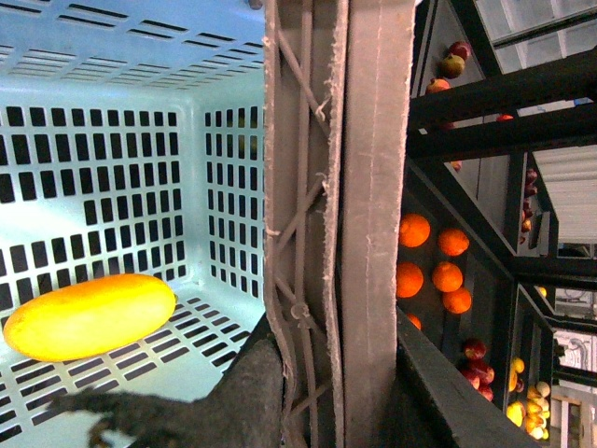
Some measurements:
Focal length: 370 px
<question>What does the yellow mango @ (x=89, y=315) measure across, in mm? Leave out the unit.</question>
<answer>57</answer>
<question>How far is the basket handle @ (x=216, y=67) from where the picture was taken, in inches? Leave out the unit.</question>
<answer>10.3</answer>
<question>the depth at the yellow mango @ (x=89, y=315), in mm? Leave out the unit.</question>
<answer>278</answer>
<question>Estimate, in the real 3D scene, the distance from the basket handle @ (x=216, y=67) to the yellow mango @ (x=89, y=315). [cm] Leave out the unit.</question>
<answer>20.5</answer>
